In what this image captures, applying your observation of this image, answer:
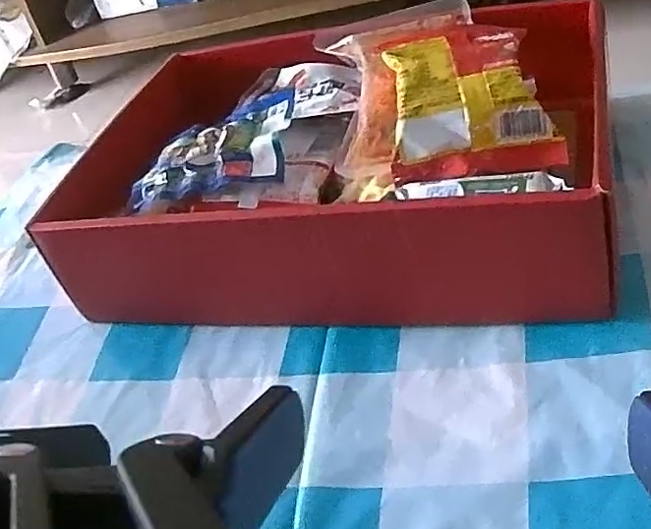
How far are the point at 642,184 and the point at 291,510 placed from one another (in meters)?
0.233

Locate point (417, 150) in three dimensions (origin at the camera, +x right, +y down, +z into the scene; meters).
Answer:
(0.038, -0.048, 0.307)

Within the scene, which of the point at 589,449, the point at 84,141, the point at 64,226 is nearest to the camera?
the point at 589,449

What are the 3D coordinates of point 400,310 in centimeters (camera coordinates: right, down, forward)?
(3.3, 2.0, 31.9)

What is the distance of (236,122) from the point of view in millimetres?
375

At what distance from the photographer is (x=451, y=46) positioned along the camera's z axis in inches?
12.91

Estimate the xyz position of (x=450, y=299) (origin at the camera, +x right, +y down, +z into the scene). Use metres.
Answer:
(0.052, 0.015, 0.305)

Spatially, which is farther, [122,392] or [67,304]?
[67,304]

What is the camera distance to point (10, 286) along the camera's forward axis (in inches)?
17.66

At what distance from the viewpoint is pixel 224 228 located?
0.313 meters

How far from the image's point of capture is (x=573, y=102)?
0.413 m

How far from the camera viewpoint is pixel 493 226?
271 millimetres

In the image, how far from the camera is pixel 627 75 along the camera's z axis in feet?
2.832

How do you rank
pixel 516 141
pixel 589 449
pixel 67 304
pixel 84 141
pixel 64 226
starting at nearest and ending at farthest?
pixel 589 449 < pixel 516 141 < pixel 64 226 < pixel 67 304 < pixel 84 141

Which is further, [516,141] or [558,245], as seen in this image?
[516,141]

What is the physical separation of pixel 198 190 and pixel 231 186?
17mm

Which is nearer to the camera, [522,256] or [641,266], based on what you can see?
[522,256]

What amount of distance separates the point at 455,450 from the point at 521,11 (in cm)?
25.0

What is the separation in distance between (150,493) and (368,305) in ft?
0.791

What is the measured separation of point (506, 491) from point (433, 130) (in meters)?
0.152

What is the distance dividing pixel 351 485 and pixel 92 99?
120.3 cm

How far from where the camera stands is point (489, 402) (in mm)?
286

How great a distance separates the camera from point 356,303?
1.063ft
